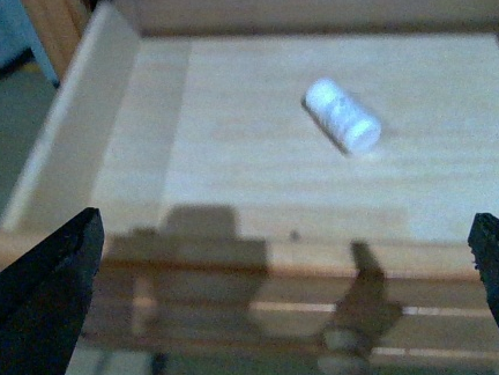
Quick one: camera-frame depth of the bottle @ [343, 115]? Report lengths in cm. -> 33.5 cm
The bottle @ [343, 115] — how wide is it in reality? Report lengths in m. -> 0.034 m
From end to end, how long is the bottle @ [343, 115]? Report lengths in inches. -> 2.7 in
